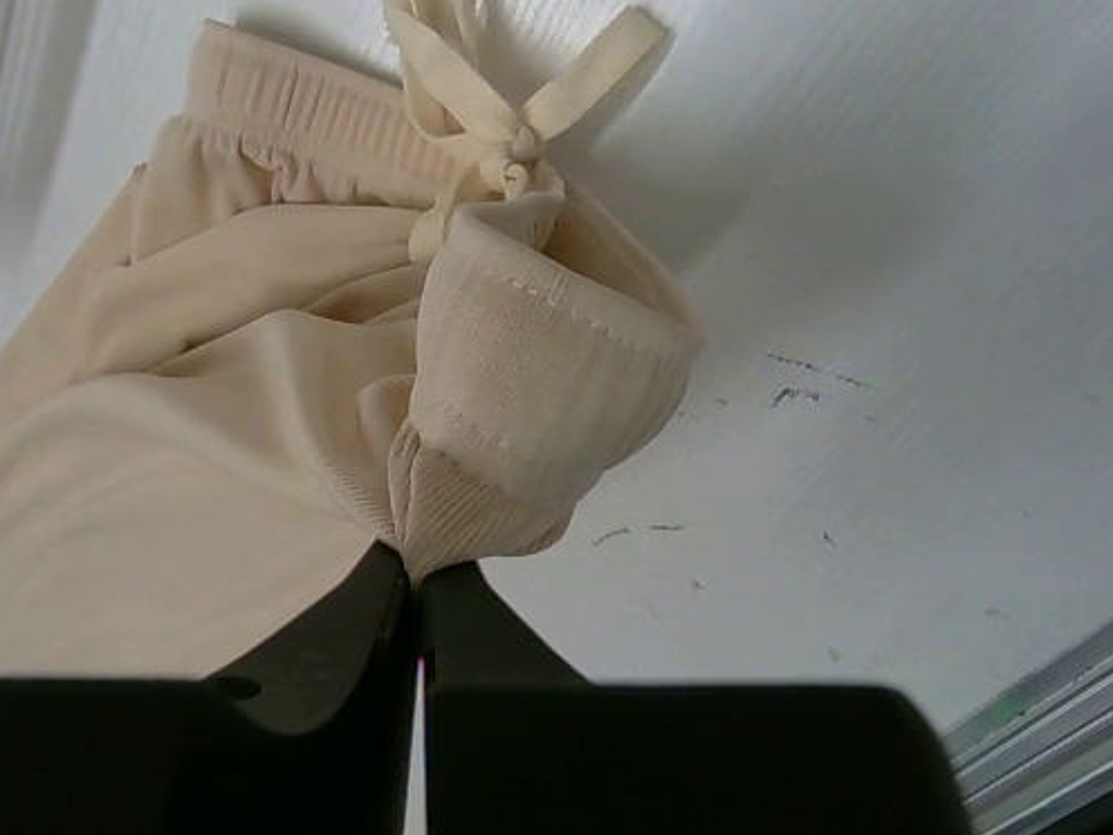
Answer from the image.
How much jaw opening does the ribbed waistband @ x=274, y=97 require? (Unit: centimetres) about 3.2 centimetres
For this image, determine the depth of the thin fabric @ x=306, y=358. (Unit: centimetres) about 26.1 centimetres
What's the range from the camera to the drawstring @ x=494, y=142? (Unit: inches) about 10.4 inches
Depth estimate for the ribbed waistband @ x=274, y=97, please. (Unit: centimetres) about 29.0 centimetres
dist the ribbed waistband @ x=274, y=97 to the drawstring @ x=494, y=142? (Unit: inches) about 3.2 inches
